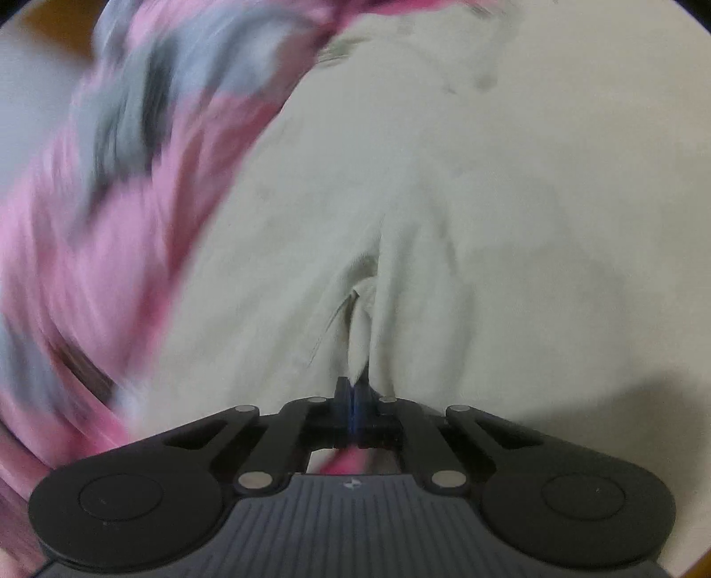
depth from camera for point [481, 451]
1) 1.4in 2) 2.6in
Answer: 2) 2.6in
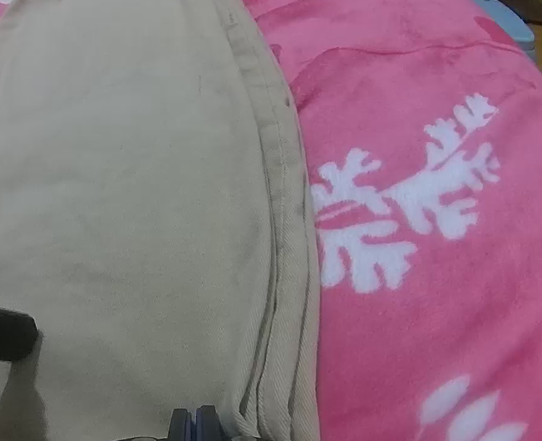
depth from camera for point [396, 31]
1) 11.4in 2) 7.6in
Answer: 1) 11.4in
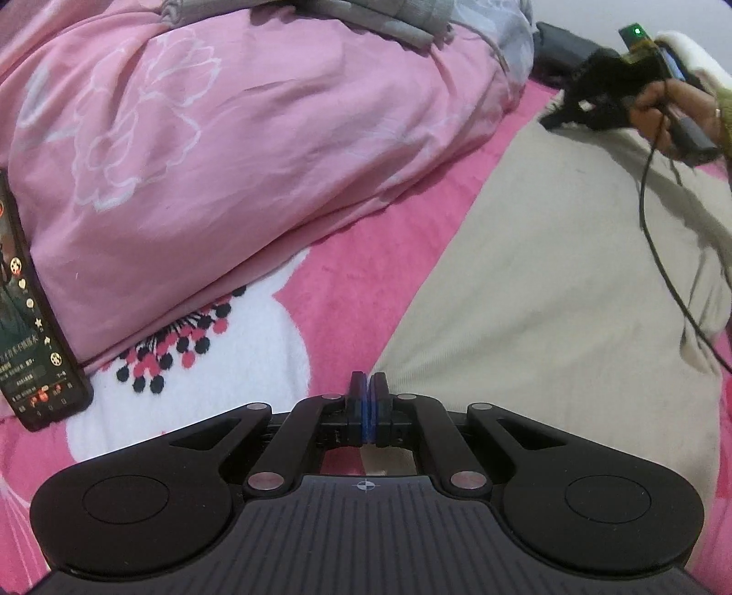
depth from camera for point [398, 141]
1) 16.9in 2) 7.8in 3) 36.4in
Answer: 2) 7.8in
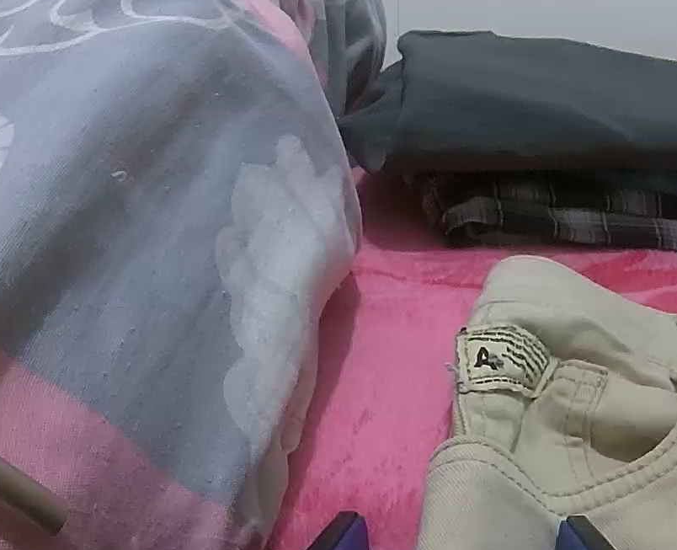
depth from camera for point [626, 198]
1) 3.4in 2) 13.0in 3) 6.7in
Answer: 2) 13.0in
